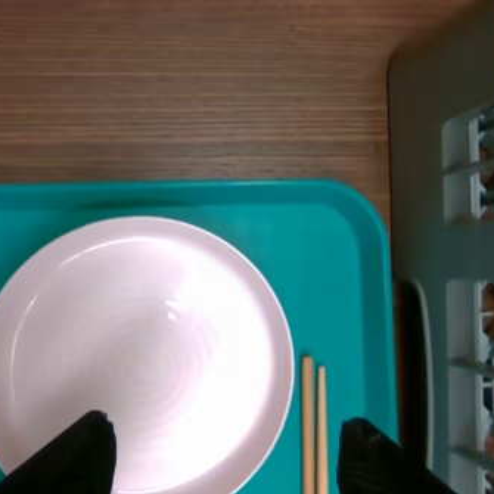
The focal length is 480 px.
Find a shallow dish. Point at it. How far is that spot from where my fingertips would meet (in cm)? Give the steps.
Where the fingertips would meet: pixel (223, 435), depth ≈ 9.5 cm
Shallow dish: pixel (133, 356), depth ≈ 29.6 cm
Ahead = object depth − fingertip depth = 29.6 − 9.5 = 20.1 cm
Right of the fingertips ≈ -5.8 cm
Down from the fingertips ≈ 2.2 cm
Straight-line distance = √(ahead² + right² + down²) = √(20.1² + (-5.8)² + 2.2²) = 21.0 cm
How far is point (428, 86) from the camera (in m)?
0.296
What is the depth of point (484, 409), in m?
0.274
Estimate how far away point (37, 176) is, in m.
0.293
